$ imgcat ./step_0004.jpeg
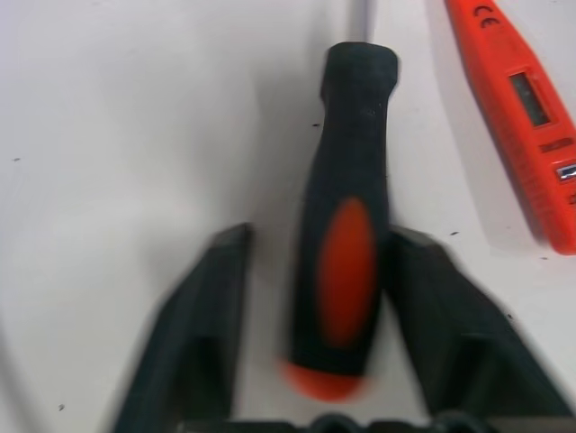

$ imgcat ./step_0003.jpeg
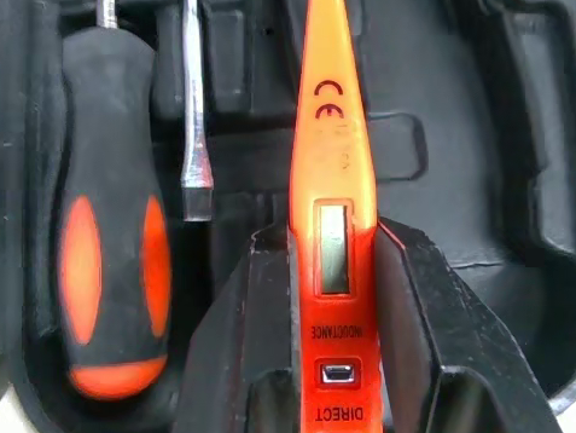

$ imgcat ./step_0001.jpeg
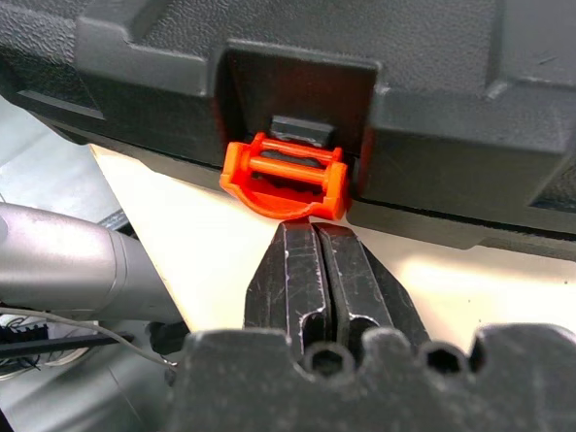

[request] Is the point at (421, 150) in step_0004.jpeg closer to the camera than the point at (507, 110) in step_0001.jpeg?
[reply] No
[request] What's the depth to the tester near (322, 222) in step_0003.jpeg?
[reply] 8.8 cm
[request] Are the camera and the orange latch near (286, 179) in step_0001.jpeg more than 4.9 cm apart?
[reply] Yes
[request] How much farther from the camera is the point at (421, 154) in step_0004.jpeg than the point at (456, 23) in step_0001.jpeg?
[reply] 2.6 cm
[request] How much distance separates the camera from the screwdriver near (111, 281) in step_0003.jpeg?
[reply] 10.6 cm
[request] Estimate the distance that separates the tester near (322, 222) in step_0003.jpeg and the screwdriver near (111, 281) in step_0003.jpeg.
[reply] 5.0 cm
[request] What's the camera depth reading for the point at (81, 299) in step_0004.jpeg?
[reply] 9.8 cm
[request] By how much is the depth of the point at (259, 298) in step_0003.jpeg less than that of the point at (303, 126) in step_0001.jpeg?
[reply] 2.1 cm
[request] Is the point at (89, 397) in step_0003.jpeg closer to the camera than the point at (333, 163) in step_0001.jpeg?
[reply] No
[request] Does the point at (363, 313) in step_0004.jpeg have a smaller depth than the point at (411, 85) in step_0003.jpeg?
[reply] Yes
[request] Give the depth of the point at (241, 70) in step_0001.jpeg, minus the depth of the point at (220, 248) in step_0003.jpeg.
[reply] -3.2 cm
